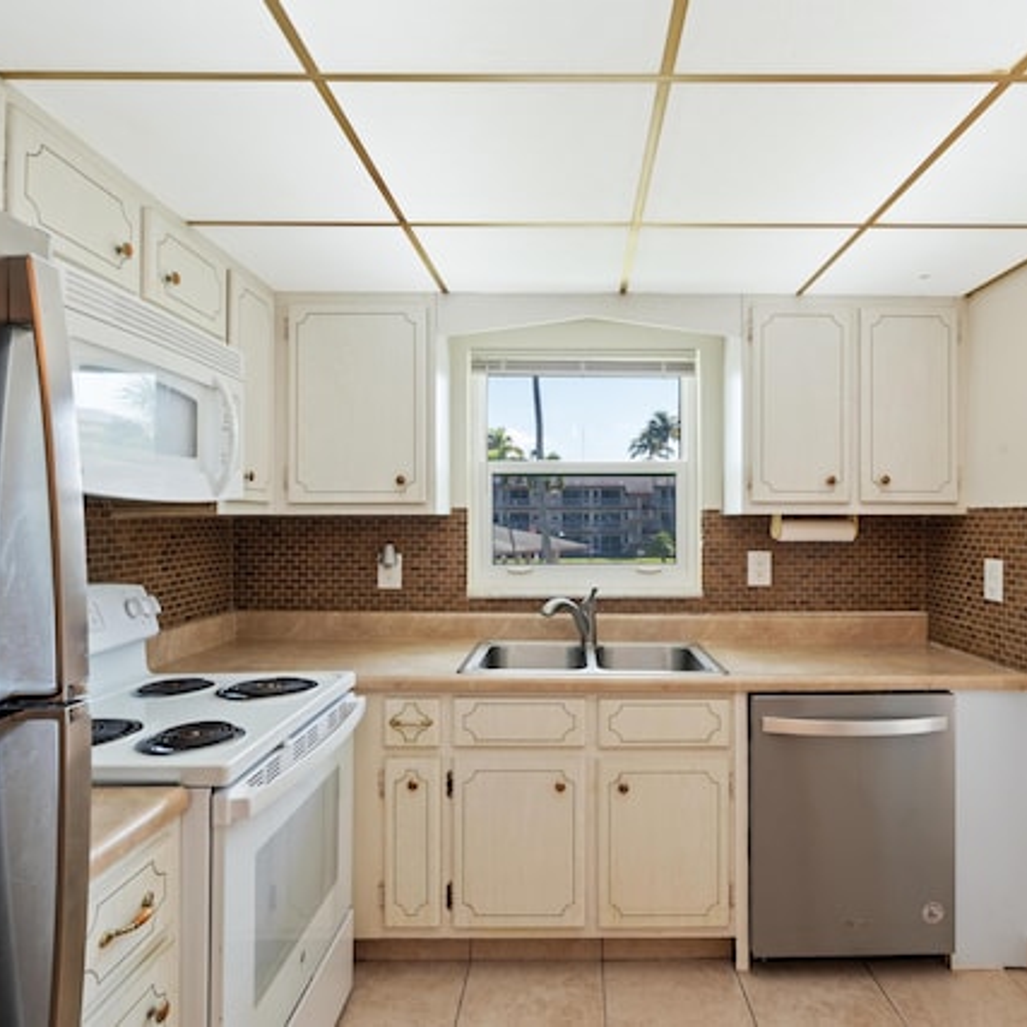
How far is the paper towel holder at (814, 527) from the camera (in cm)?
272.1
